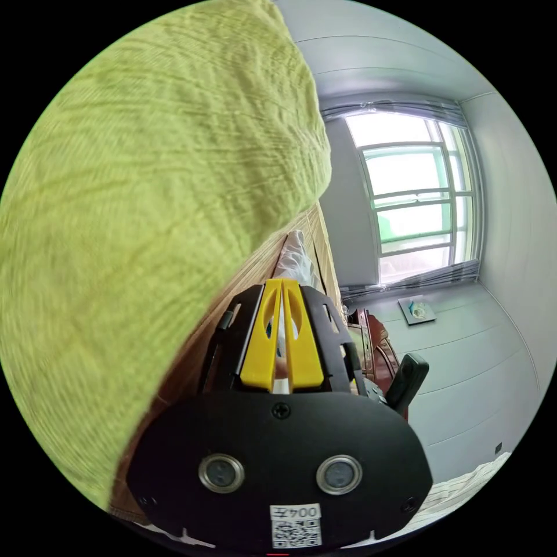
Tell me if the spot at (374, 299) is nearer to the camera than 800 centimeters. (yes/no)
Yes
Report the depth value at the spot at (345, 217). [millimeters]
Roughly 3039 millimeters
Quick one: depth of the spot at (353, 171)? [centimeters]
Roughly 255.5 centimeters
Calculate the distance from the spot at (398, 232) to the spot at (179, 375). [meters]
Roughly 4.046 meters
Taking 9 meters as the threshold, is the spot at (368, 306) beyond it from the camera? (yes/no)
No
